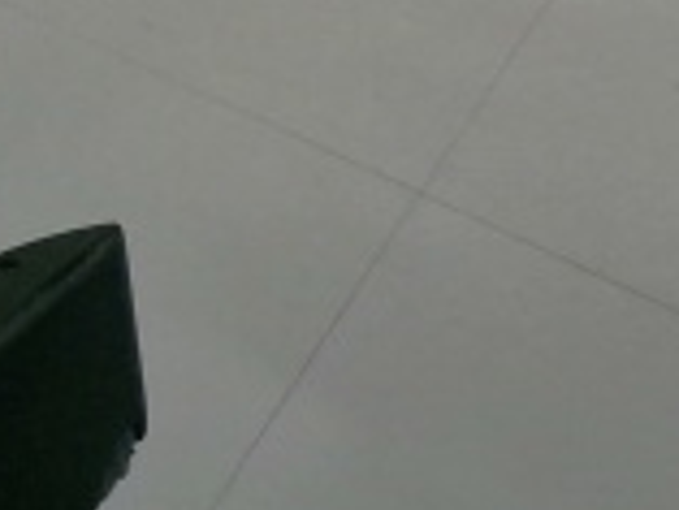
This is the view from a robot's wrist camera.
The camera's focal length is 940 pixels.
How much larger is the depth of the spot at (x=15, y=149) than that of the spot at (x=642, y=183)?
A: 0.047 meters
B: 0.034 meters
A: 0.047 meters
How much larger is the depth of the spot at (x=469, y=41) than that of the spot at (x=516, y=425)?
A: 0.045 meters
B: 0.032 meters
C: 0.023 meters
D: 0.063 meters
A: 0.045 meters
Now determine: the spot at (x=447, y=421) or the spot at (x=495, y=6), which is farther from the camera?
A: the spot at (x=447, y=421)
B: the spot at (x=495, y=6)
B: the spot at (x=495, y=6)
